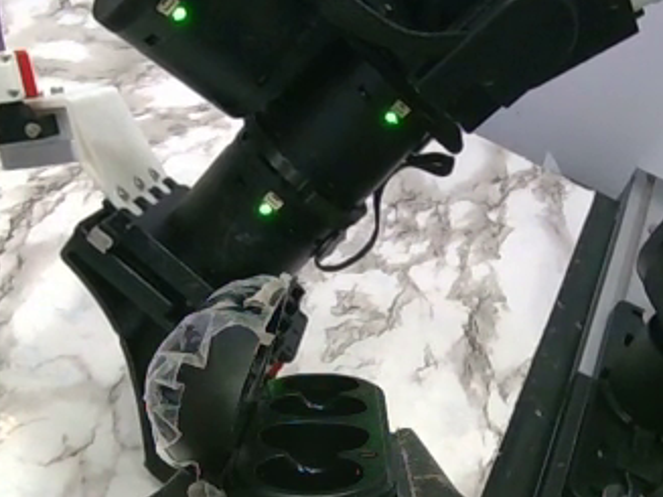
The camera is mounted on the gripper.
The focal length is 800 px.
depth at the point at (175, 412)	0.099 m.
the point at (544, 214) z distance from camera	0.654 m.
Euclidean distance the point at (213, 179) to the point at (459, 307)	0.263 m.
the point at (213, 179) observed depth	0.320 m.
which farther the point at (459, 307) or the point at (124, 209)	The point at (459, 307).
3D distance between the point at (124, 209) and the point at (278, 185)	0.061 m.
